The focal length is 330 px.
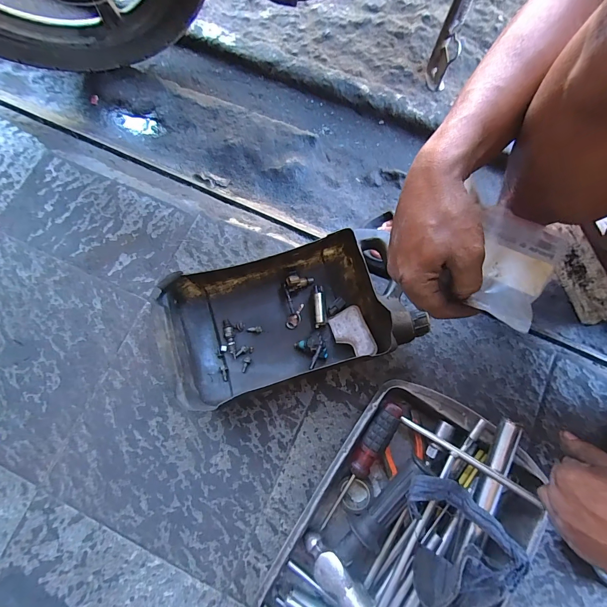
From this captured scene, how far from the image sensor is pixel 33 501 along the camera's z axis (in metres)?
0.459

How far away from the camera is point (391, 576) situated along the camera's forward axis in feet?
1.307

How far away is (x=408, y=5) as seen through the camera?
2.196 ft

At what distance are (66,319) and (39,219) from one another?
18.4 cm

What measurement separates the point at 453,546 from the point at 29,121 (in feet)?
3.162

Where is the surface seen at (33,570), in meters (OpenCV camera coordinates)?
(-0.365, 0.361, 0.440)

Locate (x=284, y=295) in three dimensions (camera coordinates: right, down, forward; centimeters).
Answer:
(-3.0, -1.2, 50.3)

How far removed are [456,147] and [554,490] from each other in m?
0.327

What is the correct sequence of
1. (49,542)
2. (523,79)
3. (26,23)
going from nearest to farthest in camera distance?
(523,79) < (49,542) < (26,23)

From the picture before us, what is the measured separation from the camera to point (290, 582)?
1.395ft

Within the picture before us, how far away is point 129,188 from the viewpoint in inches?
21.83

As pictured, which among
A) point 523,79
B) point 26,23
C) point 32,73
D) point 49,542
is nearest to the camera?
point 523,79

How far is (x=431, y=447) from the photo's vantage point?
1.384 ft

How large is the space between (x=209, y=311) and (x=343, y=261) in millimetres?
221

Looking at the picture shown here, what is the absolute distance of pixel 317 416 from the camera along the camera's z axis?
47.0 cm

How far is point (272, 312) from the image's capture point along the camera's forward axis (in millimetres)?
499

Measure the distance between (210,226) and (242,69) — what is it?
14.57 inches

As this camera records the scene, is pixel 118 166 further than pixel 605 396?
Yes

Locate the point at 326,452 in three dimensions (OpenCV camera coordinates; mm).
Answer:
(32, 212, 460)

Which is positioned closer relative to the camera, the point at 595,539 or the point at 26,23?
the point at 595,539

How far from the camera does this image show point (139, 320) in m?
0.505

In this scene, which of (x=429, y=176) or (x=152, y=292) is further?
(x=152, y=292)

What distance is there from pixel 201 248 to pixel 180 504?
37.8 cm
